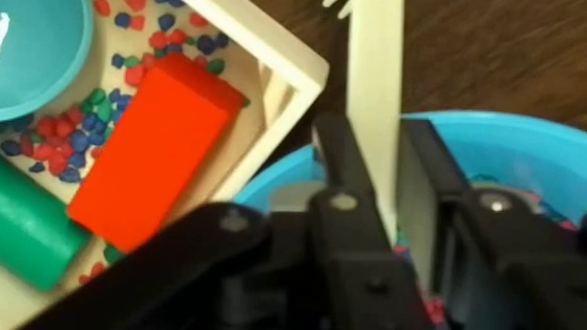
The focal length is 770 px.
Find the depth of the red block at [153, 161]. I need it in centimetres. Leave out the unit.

24.0

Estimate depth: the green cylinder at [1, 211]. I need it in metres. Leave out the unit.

0.255

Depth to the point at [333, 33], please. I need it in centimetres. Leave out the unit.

26.3

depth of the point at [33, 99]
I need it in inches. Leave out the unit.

9.0

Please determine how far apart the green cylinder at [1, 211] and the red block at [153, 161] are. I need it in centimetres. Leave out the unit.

5.9

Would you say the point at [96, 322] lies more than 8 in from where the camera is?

no

